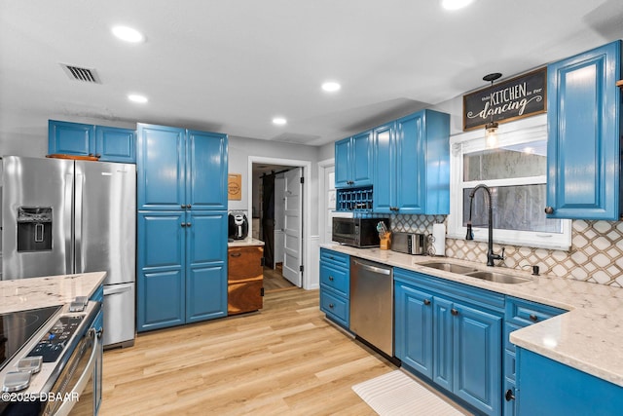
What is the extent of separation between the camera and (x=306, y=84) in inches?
99.5

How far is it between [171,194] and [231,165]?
1128 millimetres

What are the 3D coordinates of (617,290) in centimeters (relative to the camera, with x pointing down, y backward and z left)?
(49, -174, -179)

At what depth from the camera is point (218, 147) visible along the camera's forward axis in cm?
357

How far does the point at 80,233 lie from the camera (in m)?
2.78

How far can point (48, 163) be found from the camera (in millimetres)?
2656

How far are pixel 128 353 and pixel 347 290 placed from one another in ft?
7.28

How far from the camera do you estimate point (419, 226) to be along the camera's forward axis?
3.19m

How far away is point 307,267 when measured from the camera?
4926 mm

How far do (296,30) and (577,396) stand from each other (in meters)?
2.10

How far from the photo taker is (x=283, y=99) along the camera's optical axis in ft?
9.52

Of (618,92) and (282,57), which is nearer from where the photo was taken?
(618,92)

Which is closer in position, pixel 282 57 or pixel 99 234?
pixel 282 57

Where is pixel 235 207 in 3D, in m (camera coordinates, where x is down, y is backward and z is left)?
(-0.01, -4.26, 1.10)

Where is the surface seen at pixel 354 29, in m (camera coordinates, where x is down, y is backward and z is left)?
(-1.05, -1.75, -0.26)

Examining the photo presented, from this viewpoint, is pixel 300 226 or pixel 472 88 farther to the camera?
pixel 300 226

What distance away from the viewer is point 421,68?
88.0 inches

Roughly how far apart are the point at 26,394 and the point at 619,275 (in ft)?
9.21

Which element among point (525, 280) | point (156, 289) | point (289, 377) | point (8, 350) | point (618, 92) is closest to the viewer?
point (8, 350)

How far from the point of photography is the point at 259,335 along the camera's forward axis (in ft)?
10.5

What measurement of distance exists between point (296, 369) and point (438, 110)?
276cm

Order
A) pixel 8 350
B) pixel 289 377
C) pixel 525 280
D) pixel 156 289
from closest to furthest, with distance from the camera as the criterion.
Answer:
1. pixel 8 350
2. pixel 525 280
3. pixel 289 377
4. pixel 156 289

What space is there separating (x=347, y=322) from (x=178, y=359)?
1674 mm
